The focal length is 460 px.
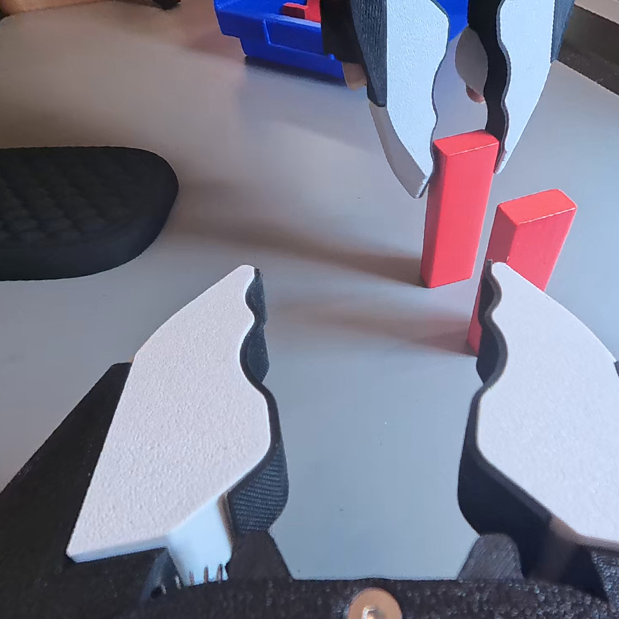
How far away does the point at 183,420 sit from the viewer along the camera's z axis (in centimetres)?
8.2

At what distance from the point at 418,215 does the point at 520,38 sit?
0.472 feet

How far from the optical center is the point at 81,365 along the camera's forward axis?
10.41 inches

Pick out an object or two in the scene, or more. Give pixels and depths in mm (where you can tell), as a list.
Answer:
- red block [306,10]
- table [182,116]: 438 mm

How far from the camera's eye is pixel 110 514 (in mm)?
70

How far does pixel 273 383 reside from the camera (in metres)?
0.242

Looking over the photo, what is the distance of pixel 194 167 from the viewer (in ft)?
1.248

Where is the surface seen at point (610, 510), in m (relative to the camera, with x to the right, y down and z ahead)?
(0.042, 0.028, 0.059)

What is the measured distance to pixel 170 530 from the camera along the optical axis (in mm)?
66

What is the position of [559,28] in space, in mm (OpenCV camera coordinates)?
(107, -120, 179)

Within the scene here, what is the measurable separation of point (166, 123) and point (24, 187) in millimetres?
137

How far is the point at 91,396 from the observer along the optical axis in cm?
9.0

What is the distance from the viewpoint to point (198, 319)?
107 millimetres
